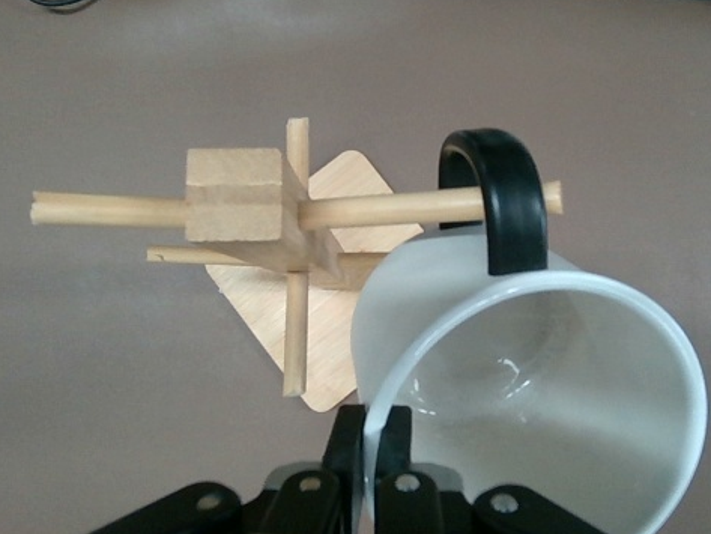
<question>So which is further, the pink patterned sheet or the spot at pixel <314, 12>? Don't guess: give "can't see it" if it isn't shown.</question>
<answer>can't see it</answer>
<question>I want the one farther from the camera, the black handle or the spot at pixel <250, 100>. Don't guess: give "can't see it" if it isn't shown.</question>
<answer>It's the spot at pixel <250, 100>.</answer>
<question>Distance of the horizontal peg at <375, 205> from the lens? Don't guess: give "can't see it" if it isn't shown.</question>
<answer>Looks like 184 mm.</answer>
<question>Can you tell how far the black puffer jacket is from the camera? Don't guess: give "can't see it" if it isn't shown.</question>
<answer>can't see it</answer>
